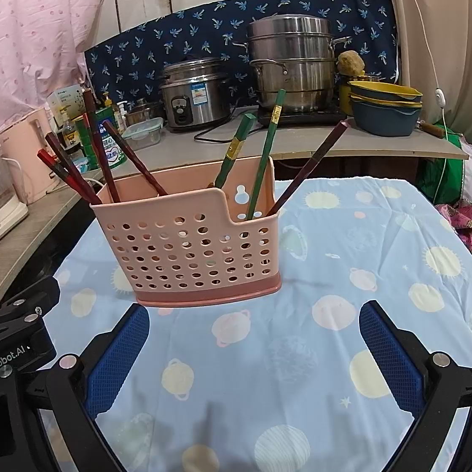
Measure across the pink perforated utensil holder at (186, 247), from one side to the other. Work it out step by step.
Physical span ≈ 16.0 cm
Edges: (177, 167), (200, 305)
Apparent span = √((200 - 177)² + (305 - 167)²) = 140 px
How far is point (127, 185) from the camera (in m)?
0.268
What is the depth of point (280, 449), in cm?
16.3
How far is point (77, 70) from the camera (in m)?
0.862
